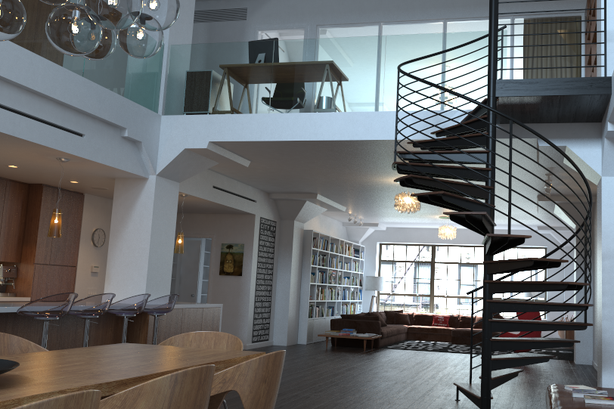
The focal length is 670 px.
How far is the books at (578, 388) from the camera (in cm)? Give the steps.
Edge pixels: (564, 387), (595, 388)
Actual span ~ 24.4 cm
Span in pixels = sqrt((595 - 564)**2 + (388 - 387)**2) = 31 px
Distance from the camera = focal length * actual span / span in pixels = 670 * 24.4 / 31 = 527.4 cm
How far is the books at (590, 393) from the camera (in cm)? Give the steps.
Edge pixels: (572, 393), (607, 393)
Actual span ~ 25.9 cm
Span in pixels = 607 - 572 = 35 px
Distance from the camera = focal length * actual span / span in pixels = 670 * 25.9 / 35 = 495.8 cm
